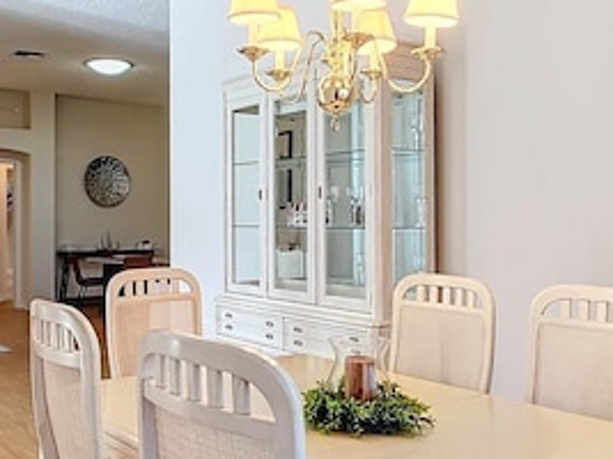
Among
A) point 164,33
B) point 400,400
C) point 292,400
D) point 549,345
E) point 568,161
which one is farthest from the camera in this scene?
point 164,33

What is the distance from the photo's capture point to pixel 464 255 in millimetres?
3335

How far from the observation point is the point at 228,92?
4156 millimetres

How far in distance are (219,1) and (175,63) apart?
0.63 metres

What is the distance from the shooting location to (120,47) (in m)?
6.92

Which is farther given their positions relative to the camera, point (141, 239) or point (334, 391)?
point (141, 239)

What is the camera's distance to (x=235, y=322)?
4144 mm

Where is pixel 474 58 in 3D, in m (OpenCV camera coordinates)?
(0.69, -0.72, 3.29)

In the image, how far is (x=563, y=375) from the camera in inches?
88.7

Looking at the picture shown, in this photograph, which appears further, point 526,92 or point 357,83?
point 526,92

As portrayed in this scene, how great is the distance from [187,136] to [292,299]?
1.82 m

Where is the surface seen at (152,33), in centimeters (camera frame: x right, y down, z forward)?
(-132, -168, 640)

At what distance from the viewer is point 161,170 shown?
10.9 m

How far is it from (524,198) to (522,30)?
2.17 feet

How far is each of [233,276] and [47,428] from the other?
2564 mm

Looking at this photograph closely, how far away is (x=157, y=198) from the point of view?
1082 centimetres

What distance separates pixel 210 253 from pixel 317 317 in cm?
145

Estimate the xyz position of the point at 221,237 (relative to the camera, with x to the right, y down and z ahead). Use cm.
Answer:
(-53, 5, 466)

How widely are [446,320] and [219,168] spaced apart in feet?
8.12

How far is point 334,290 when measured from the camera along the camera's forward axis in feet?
11.5

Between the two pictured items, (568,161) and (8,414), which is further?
(8,414)

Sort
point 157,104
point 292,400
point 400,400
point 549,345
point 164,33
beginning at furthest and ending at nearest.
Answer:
point 157,104, point 164,33, point 549,345, point 400,400, point 292,400

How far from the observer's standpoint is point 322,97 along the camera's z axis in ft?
7.56
